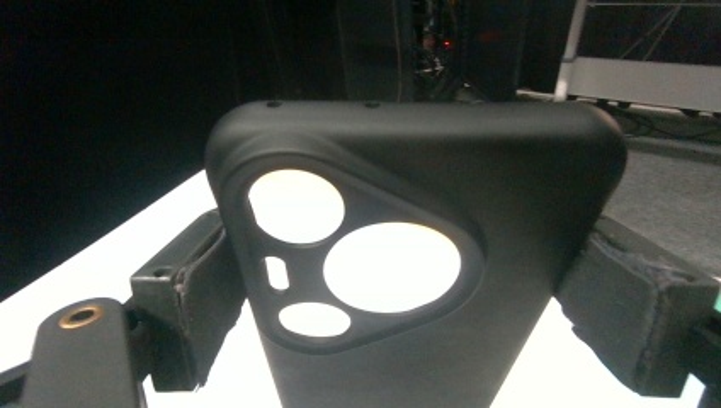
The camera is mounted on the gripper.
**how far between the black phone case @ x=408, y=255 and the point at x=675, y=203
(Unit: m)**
It comes to 1.635 m.

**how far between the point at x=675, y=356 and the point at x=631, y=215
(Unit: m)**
It comes to 1.496 m.

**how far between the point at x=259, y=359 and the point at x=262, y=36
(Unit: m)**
It comes to 1.329 m.

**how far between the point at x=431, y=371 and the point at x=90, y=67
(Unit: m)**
It comes to 1.186 m.

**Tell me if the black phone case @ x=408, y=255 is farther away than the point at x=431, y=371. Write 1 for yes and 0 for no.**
0

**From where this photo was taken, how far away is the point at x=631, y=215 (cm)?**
Close to 126.9 cm.

